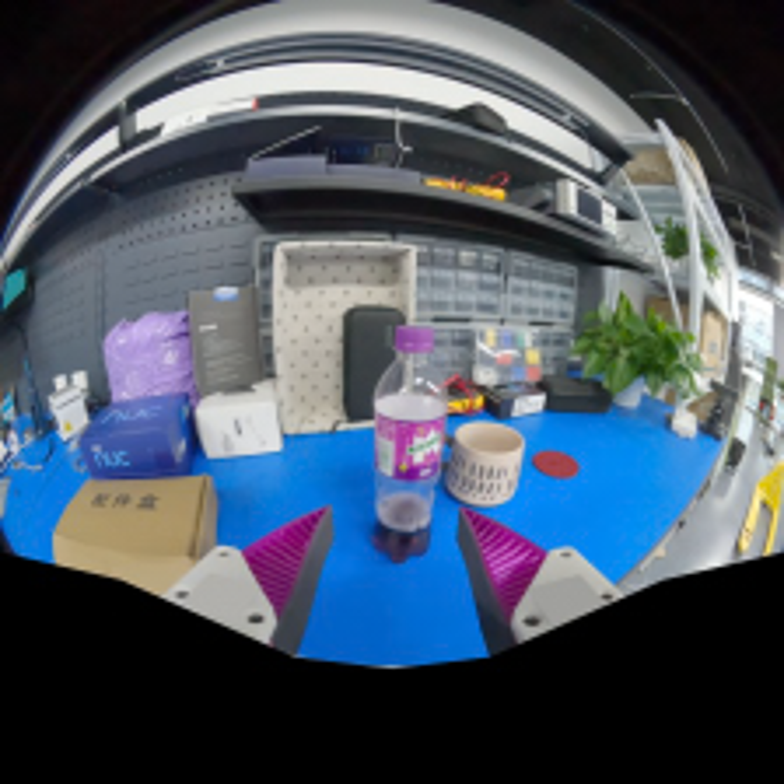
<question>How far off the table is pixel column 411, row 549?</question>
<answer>Its height is 0.7 inches.</answer>
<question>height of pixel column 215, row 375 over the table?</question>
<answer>Its height is 5.1 inches.</answer>
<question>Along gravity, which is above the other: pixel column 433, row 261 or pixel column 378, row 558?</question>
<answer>It's pixel column 433, row 261.</answer>
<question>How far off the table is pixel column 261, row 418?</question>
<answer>It's 2.7 inches up.</answer>
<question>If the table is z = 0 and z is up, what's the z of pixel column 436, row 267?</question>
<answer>Its height is 12.5 inches.</answer>
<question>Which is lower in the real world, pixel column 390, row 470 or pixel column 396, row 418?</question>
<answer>Pixel column 390, row 470 is lower.</answer>
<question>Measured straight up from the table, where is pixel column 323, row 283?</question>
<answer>Its height is 11.0 inches.</answer>
